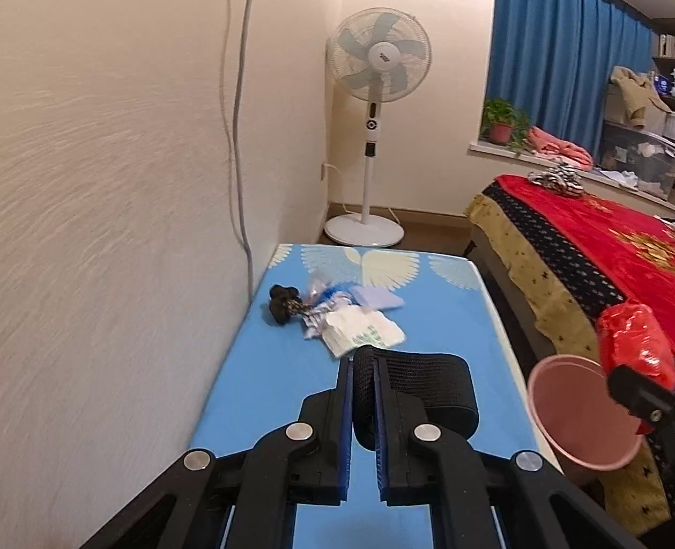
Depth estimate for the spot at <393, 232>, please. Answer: 161.8 centimetres
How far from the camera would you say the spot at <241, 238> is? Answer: 53.6 centimetres
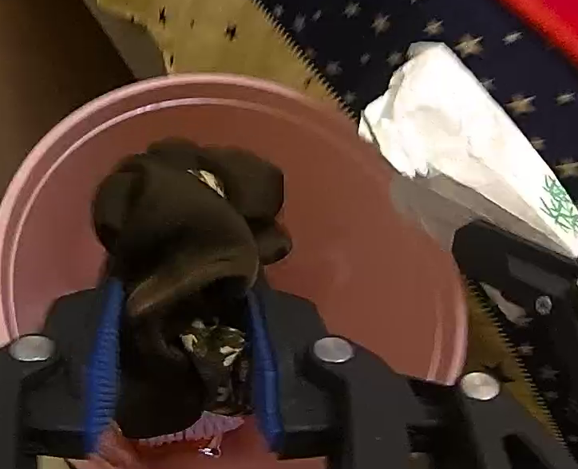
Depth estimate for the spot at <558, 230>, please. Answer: 13.4 centimetres
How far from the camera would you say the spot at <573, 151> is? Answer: 21.2 centimetres
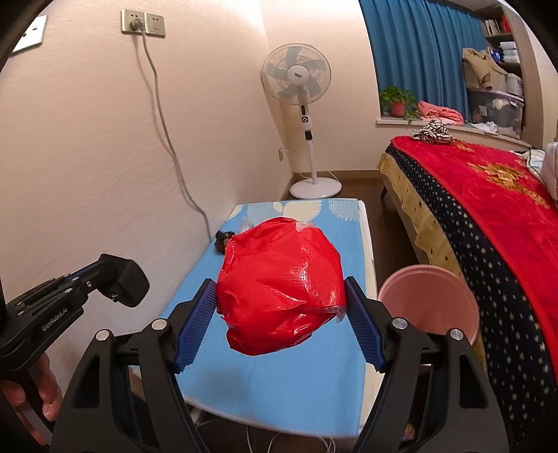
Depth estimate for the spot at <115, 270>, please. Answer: 13.3 centimetres
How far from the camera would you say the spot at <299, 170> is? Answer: 178.2 centimetres
